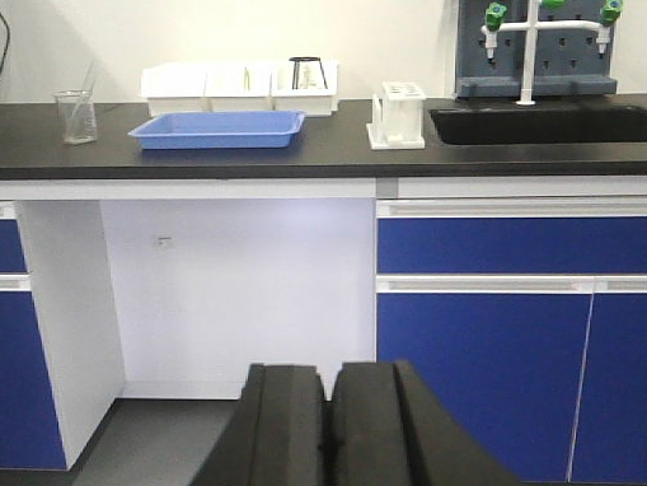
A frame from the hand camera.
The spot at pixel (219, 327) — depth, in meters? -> 1.626 meters
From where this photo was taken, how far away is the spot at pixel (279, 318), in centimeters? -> 160.5 centimeters
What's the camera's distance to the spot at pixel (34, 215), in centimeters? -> 122.9 centimeters
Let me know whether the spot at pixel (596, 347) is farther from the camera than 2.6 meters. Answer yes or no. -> No
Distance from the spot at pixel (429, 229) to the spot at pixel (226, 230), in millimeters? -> 594 millimeters
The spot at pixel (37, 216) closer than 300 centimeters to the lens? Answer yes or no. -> Yes
